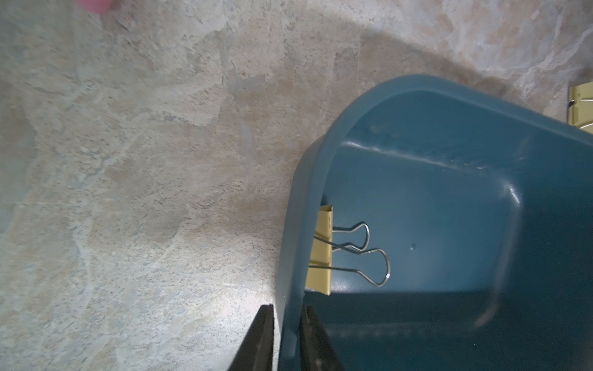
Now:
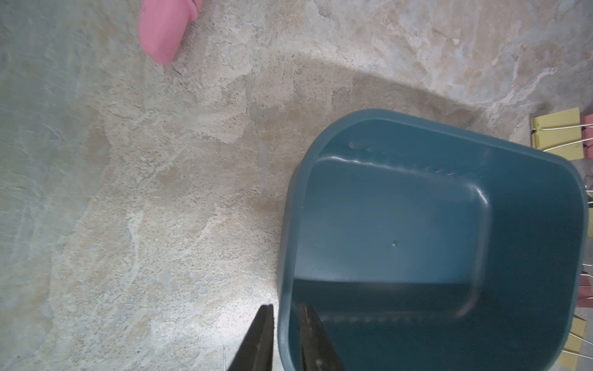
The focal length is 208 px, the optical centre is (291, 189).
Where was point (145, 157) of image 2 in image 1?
[87, 147]
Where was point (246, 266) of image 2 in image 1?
[230, 279]
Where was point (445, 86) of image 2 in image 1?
[474, 46]
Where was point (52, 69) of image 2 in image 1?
out of view
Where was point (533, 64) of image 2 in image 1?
[578, 18]
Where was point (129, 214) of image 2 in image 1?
[73, 223]
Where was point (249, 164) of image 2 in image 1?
[229, 153]
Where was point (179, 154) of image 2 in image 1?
[134, 142]
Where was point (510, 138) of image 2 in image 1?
[546, 113]
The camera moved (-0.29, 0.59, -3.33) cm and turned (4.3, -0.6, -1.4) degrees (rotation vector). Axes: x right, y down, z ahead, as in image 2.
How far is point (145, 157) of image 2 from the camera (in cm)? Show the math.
Match in image 1: (87, 147)
Lens distortion: small
Corrected for the turn = (87, 147) rotated by (-4.3, 0.6, 1.4) degrees = (95, 159)
Parallax in x = 95 - 145 = -50 px
Pixels from centre = 95 - 291 = -196 px
Depth = (focal length × move right - pixels from centre × move ahead) / parallax = (208 × (-0.29) - (-196) × (-3.33)) / (-50) = (-60.32 - 652.68) / (-50) = -713 / (-50) = 14.3 cm
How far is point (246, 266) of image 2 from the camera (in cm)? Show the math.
Match in image 1: (230, 279)
Lens distortion: small, but non-square pixels can throw off triangulation
Estimated depth ≈ 16.1 cm
